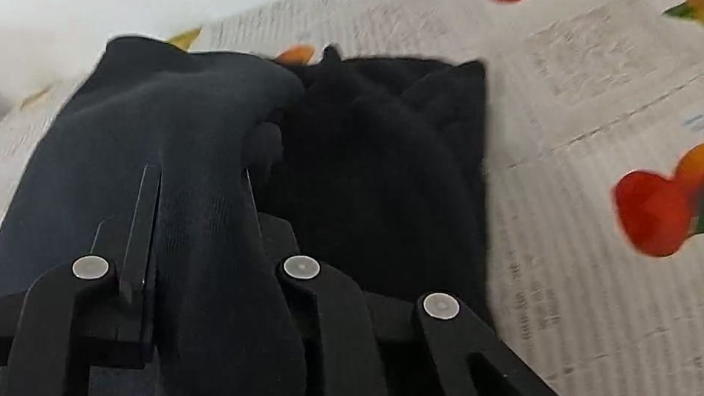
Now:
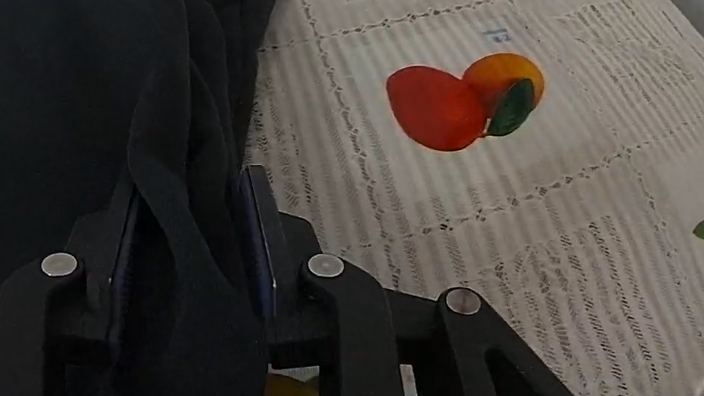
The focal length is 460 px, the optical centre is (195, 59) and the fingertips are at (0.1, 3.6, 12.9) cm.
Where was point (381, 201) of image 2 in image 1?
[612, 314]
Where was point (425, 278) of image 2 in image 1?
[644, 379]
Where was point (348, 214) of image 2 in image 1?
[587, 329]
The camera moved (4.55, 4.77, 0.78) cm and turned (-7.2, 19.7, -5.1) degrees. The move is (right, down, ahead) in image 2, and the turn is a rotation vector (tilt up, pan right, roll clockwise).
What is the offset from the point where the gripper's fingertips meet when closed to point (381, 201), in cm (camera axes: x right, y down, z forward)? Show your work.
In image 1: (612, 314)
Lens distortion: too large to triangulate
Depth: about 16.3 cm
Right of the camera: about 7.2 cm
Down from the camera: about 5.6 cm
Offset = (right, down, depth) - fingertips = (7.2, 5.6, 16.3) - (0.1, 3.6, 12.9) = (7.1, 2.0, 3.4) cm
Between the fingers? no
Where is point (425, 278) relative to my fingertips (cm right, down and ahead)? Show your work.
In image 1: (644, 379)
Lens distortion: too large to triangulate
Depth: about 13.5 cm
Right of the camera: about 8.2 cm
Down from the camera: about 7.8 cm
Offset = (right, down, depth) - fingertips = (8.2, 7.8, 13.5) - (0.1, 3.6, 12.9) = (8.1, 4.2, 0.6) cm
Between the fingers? no
